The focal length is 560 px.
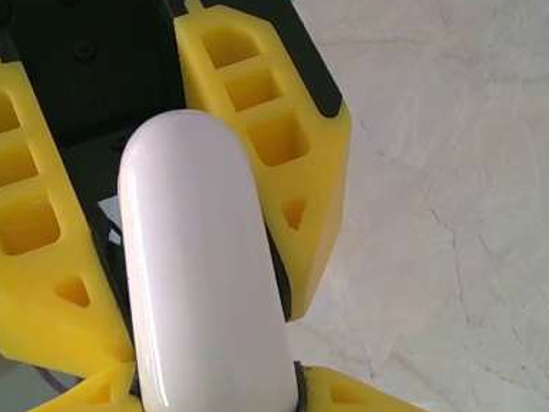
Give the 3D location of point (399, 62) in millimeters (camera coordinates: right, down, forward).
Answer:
(101, -118, 470)

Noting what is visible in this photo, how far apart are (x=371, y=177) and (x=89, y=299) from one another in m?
0.361

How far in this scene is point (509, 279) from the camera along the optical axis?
33.4cm

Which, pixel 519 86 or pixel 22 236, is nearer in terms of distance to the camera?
pixel 22 236

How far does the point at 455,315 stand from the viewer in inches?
13.57

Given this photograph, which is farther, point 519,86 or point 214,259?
point 519,86

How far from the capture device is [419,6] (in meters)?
0.484

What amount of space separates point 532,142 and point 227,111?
0.307 m

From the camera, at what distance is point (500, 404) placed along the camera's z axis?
30.7 centimetres

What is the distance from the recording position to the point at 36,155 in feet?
0.319

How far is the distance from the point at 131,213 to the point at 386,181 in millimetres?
357

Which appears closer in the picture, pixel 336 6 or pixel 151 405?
pixel 151 405

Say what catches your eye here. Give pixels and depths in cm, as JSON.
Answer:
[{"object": "charging case", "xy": [202, 303], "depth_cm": 7.4}]

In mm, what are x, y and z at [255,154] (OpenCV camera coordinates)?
(-4, -10, 104)

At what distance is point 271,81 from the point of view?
112mm

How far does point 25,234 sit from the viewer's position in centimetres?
9.7

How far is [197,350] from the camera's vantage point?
2.86 inches
